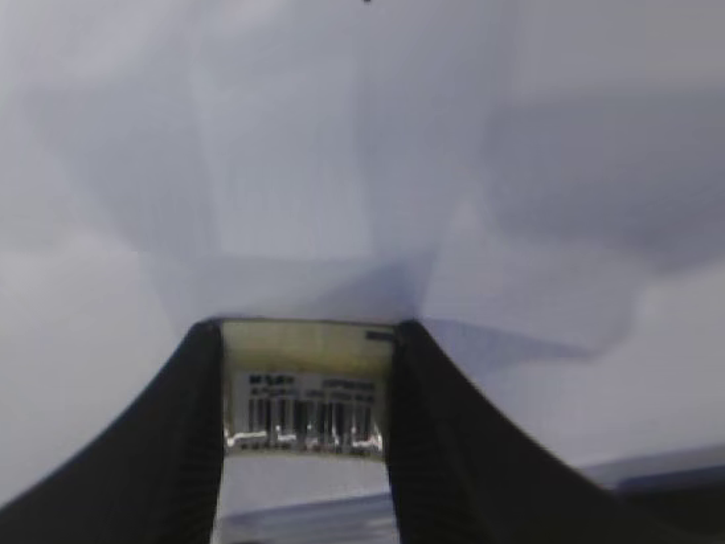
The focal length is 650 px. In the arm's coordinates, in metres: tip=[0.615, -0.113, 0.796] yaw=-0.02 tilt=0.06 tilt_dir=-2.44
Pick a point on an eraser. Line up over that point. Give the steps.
Eraser: at (304, 410)
Spot straight below the gripper: (302, 340)
Error right in the image ≈ 0.000 m
Error up in the image ≈ -0.005 m
Image right, in the arm's axes = (cos(yaw), sin(yaw)) = (cos(-0.02), sin(-0.02)) = (1.000, -0.020)
Image up, in the arm's axes = (-sin(yaw), cos(yaw)) = (0.020, 1.000)
Move = error right × image right + error up × image up = 0.000 × (1.000, -0.020) + (-0.005) × (0.020, 1.000) = (0.000, -0.005) m
Goal = tip + move = (0.615, -0.113) + (0.000, -0.005) = (0.615, -0.118) m
Length of the move = √(0.000² + (-0.005)²) = 0.005 m
Lined up to begin with (within 0.02 m)? 0.005 < 0.02, so yes
